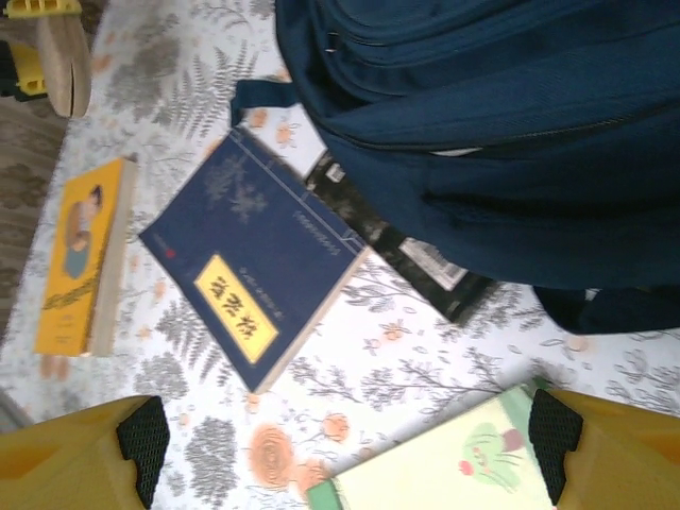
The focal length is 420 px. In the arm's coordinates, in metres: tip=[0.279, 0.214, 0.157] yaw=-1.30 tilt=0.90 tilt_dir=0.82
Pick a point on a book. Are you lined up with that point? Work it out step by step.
Book: at (258, 255)
Spot straight below the gripper: (496, 392)
Gap right in the image ≈ -0.161 m
Gap up in the image ≈ 0.098 m
Image right, in the arm's axes = (cos(yaw), sin(yaw)) = (cos(-1.30), sin(-1.30)) = (0.267, -0.964)
Image up, in the arm's axes = (-sin(yaw), cos(yaw)) = (0.964, 0.267)
Move = gap right × image right + gap up × image up = -0.161 × (0.267, -0.964) + 0.098 × (0.964, 0.267) = (0.051, 0.181) m
Goal = tip + move = (0.279, 0.214) + (0.051, 0.181) = (0.330, 0.395) m
Length of the move = √(0.051² + 0.181²) = 0.188 m
Lined up (within 0.02 m)? 0.188 ≥ 0.02, so no
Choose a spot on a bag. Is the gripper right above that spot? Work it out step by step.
Bag: at (506, 130)
Spot straight below the gripper: (496, 392)
Gap right in the image ≈ 0.035 m
Gap up in the image ≈ 0.084 m
Image right, in the arm's axes = (cos(yaw), sin(yaw)) = (cos(-1.30), sin(-1.30)) = (0.267, -0.964)
Image up, in the arm's axes = (-sin(yaw), cos(yaw)) = (0.964, 0.267)
Move = gap right × image right + gap up × image up = 0.035 × (0.267, -0.964) + 0.084 × (0.964, 0.267) = (0.090, -0.011) m
Goal = tip + move = (0.279, 0.214) + (0.090, -0.011) = (0.369, 0.203) m
Length of the move = √(0.090² + (-0.011)²) = 0.091 m
Lined up (within 0.02 m)? 0.091 ≥ 0.02, so no
